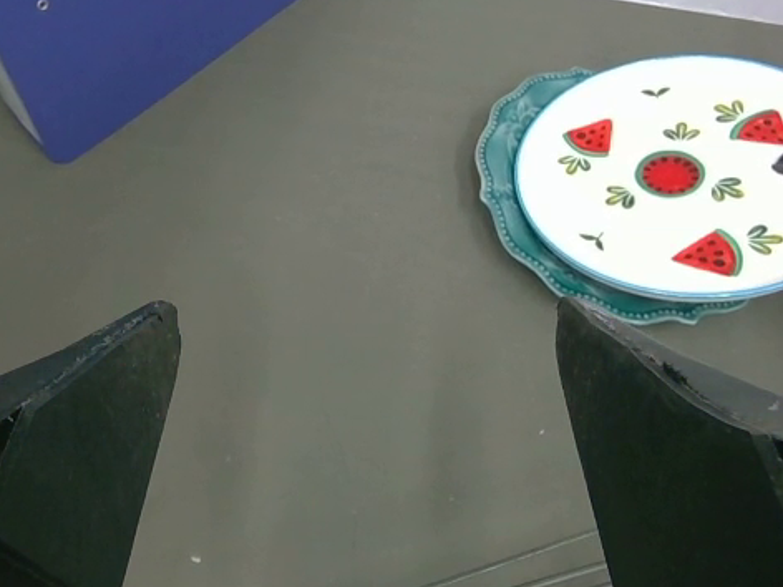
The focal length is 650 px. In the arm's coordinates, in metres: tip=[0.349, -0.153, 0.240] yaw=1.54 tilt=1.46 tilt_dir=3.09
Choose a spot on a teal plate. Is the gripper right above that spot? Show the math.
Teal plate: at (511, 115)
Spot straight below the gripper: (317, 506)
Offset right in the picture ≈ 0.125 m
Offset up in the picture ≈ 0.257 m
Picture right, in the arm's axes = (cos(yaw), sin(yaw)) = (cos(1.54), sin(1.54)) = (0.031, 1.000)
Picture up, in the arm's axes = (-sin(yaw), cos(yaw)) = (-1.000, 0.031)
Move = offset right * picture right + offset up * picture up = 0.125 * (0.031, 1.000) + 0.257 * (-1.000, 0.031) = (-0.253, 0.133) m
Target = tip + move = (0.349, -0.153) + (-0.253, 0.133) = (0.096, -0.020) m
Length of the move = sqrt((-0.253)^2 + 0.133^2) = 0.286 m
Lined up (within 0.02 m)? 0.286 >= 0.02, so no
